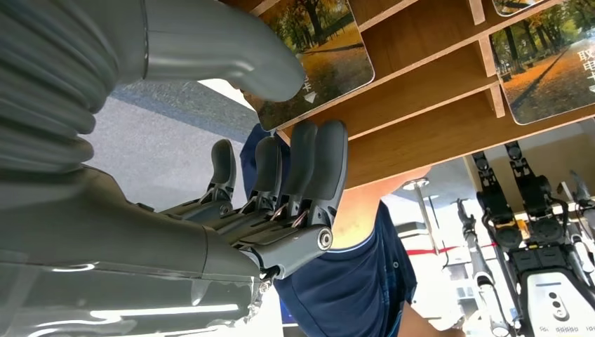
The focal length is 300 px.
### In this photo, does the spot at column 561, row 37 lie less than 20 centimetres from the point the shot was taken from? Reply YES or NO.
YES

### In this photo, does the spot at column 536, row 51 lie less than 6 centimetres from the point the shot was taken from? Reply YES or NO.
NO

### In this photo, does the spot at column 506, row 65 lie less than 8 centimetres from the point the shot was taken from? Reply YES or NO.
NO

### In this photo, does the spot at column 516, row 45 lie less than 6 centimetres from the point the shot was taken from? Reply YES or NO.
NO

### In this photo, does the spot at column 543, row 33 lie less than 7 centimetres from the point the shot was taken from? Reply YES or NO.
NO

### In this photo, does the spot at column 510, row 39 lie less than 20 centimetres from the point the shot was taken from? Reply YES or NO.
YES

